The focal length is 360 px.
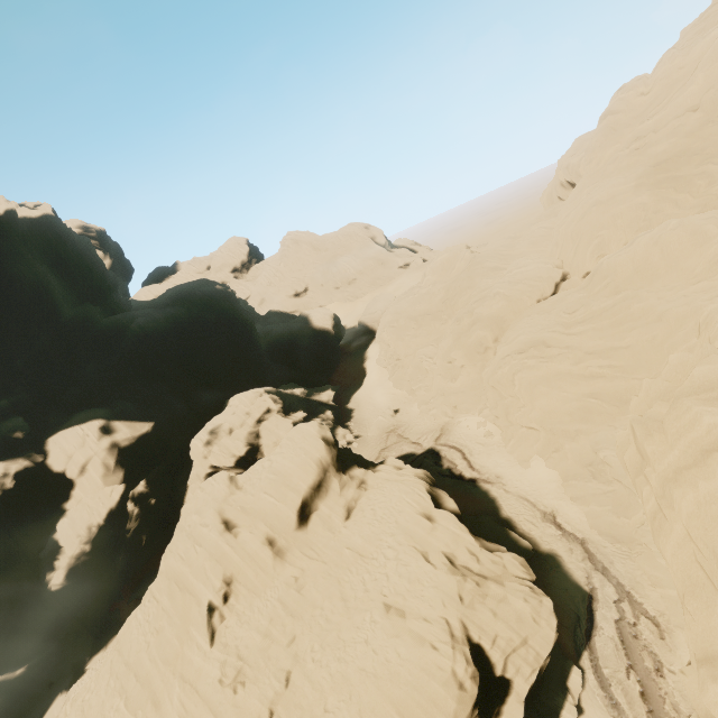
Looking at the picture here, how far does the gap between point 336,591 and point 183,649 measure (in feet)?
28.3

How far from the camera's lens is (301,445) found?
91.1 ft

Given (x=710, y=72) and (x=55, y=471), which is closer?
(x=710, y=72)

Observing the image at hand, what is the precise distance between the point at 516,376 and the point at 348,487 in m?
15.9

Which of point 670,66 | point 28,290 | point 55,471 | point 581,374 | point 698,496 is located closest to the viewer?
point 698,496

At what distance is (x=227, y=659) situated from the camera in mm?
17094

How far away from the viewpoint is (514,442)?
32344mm

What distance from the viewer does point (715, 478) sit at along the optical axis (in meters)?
7.52

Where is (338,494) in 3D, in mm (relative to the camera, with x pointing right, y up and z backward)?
(-1492, -9720, -25812)

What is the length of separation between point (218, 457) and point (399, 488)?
22681mm

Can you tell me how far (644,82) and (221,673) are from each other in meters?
54.1

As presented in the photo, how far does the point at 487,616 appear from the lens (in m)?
17.0

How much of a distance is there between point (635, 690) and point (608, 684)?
108 centimetres

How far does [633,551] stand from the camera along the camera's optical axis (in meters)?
21.2

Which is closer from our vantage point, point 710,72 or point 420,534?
point 420,534

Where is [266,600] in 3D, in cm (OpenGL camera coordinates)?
(-509, -1329, -1973)

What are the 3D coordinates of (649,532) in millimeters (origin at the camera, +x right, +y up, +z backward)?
(15437, -9226, -19109)

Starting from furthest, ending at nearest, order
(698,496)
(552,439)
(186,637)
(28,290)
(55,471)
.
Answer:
(28,290)
(55,471)
(552,439)
(186,637)
(698,496)

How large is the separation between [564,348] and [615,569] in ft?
47.4

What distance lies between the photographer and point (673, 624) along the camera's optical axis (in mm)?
17297

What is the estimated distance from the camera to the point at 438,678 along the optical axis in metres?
14.5

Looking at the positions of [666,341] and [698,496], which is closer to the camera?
[698,496]

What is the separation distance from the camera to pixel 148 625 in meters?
21.9
